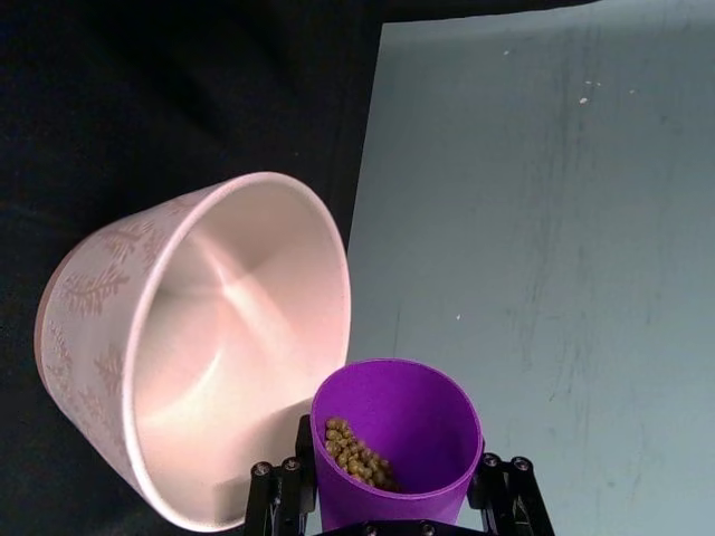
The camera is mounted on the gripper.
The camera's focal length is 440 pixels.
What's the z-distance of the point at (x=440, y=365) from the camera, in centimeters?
About 63.5 centimeters.
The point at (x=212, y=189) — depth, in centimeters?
About 13.9 centimeters.
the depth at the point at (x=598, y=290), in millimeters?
About 569 millimeters.
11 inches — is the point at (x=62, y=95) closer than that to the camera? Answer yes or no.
Yes.
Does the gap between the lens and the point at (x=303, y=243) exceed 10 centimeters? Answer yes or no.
Yes.
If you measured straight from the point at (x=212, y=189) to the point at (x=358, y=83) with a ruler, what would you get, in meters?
About 0.282 meters.
